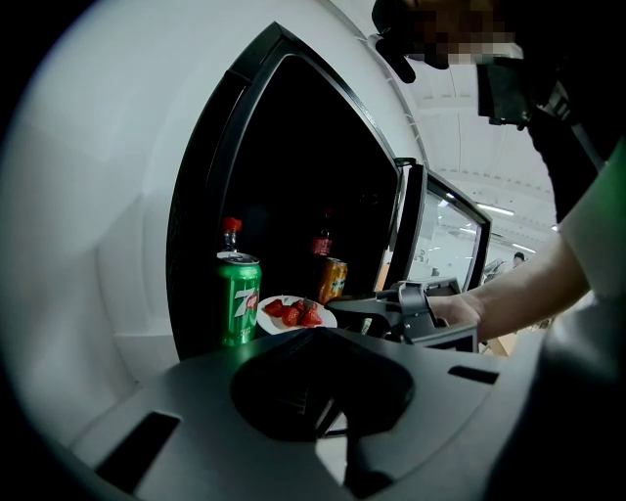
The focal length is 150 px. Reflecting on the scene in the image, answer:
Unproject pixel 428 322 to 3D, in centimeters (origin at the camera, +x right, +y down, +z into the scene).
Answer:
(11.3, 7.0, 11.6)

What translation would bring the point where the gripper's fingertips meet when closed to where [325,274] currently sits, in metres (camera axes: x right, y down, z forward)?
(0.015, -0.001, 0.221)

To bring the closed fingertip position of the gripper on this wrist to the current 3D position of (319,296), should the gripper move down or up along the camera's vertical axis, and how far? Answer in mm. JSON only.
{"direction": "down", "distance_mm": 51}

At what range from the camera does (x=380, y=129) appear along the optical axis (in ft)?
0.618

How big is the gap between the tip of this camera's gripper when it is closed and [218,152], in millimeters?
145

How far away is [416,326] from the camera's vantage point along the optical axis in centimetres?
11.8

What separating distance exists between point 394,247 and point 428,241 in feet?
0.347

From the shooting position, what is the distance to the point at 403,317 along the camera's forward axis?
0.131 meters

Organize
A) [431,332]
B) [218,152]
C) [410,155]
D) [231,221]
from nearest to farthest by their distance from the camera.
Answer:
[218,152], [431,332], [231,221], [410,155]

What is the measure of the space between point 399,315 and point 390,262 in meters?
0.205

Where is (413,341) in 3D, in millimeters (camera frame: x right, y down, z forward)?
(90, 83, 108)

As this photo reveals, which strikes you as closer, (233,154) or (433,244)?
(233,154)

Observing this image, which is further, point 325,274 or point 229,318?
point 325,274

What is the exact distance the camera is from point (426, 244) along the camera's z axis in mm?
320

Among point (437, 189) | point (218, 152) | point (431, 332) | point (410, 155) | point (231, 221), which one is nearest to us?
point (218, 152)

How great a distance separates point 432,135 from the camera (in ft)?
5.126

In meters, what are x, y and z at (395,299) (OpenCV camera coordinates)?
(0.098, 0.059, 0.162)

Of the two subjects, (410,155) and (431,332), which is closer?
(431,332)

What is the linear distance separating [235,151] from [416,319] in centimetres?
21.4

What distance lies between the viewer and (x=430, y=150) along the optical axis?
183.0 cm

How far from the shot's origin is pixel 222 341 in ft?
0.484

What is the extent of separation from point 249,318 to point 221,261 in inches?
3.12

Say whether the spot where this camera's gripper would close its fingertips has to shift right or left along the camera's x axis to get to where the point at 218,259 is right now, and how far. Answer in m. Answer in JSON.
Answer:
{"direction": "left", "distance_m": 0.110}

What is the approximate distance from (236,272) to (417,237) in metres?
0.339

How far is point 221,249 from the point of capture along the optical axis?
0.195 metres

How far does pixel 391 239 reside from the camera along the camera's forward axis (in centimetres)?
33.8

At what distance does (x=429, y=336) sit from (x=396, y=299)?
59 mm
